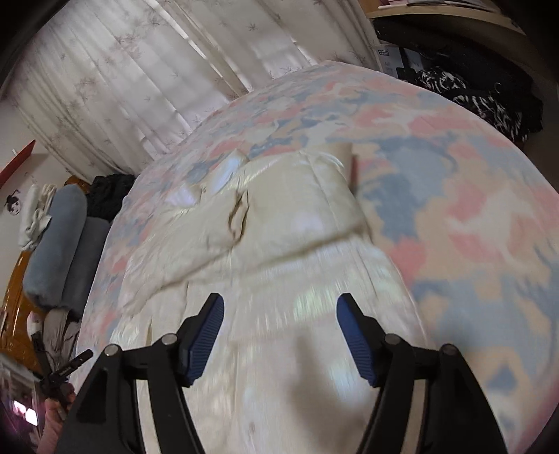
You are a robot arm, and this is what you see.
How far would I have to move to get from pixel <184, 73> to pixel <329, 146> in a straight line? Give it in meters.

approx 1.191m

Of the two, pixel <184, 73> and pixel <268, 263>, which is closest to the camera?

Should be pixel <268, 263>.

Tell which is farther away: pixel <387, 228> or pixel <174, 348>.

I'd go with pixel <387, 228>.

Say the depth of pixel <302, 333>. Give it in meters.

Pixel <302, 333> sits about 0.183m away.

